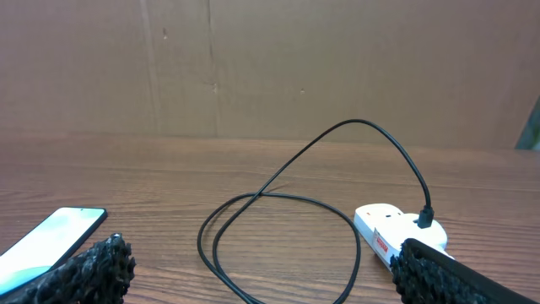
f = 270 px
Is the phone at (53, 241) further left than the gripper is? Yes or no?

yes

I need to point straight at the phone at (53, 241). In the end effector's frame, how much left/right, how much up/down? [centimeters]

left by 26.7 cm and down by 17.0 cm

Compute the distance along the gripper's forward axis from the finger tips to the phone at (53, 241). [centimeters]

18.6 cm

